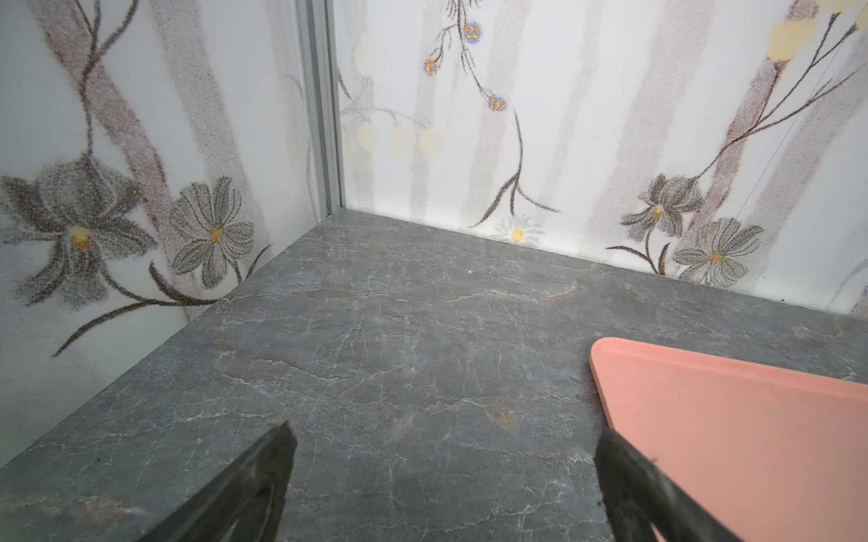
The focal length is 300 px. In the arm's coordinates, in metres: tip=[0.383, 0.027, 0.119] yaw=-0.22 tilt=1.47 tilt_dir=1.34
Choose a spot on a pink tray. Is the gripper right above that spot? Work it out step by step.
Pink tray: pixel (755, 433)
Going straight down, the gripper lands: below the picture
Offset right in the picture ≈ 0.256 m
Offset up in the picture ≈ 0.077 m
Picture right, in the arm's axes = (cos(yaw), sin(yaw)) = (cos(-0.22), sin(-0.22)) = (0.976, -0.218)
Picture up, in the arm's axes = (-sin(yaw), cos(yaw)) = (0.218, 0.976)
Move = offset right * picture right + offset up * picture up = 0.256 * (0.976, -0.218) + 0.077 * (0.218, 0.976) = (0.267, 0.019) m
Target = tip + move = (0.383, 0.027) + (0.267, 0.019) = (0.650, 0.046) m
Distance to move = sqrt(0.267^2 + 0.019^2) = 0.268 m
Lined up (within 0.02 m)? 0.268 >= 0.02, so no
